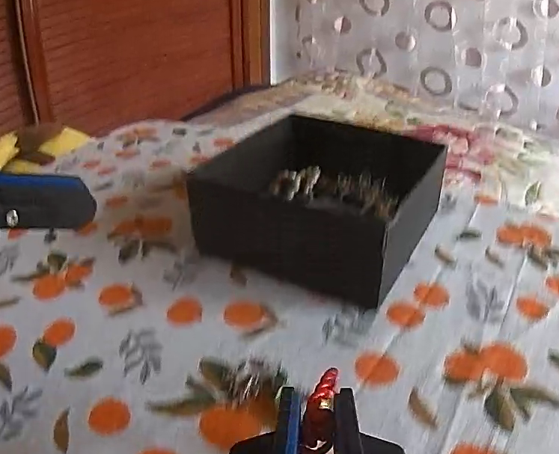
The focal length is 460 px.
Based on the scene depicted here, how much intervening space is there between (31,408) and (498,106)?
2.171 metres

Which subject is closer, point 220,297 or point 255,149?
point 220,297

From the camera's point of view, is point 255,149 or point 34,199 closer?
point 34,199

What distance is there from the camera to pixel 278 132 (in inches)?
13.78

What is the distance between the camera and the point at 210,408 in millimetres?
198

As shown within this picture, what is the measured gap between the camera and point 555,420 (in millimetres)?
176

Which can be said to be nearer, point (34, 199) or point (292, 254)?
point (34, 199)

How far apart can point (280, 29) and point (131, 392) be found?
7.982 ft

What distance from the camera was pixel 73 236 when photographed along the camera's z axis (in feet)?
1.088

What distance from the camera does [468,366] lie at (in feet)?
0.689

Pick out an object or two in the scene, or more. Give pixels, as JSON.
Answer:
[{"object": "red bracelet", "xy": [319, 410]}]

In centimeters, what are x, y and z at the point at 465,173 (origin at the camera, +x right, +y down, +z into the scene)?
(43.0, -13.5, 101.4)

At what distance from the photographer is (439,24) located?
1.895 m

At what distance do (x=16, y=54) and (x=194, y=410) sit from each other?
0.955 metres

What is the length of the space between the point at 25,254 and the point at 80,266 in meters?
0.059

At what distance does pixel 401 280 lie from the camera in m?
0.272

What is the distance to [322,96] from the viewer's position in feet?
4.480

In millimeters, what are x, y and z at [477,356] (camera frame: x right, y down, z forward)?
(102, 65, 216)
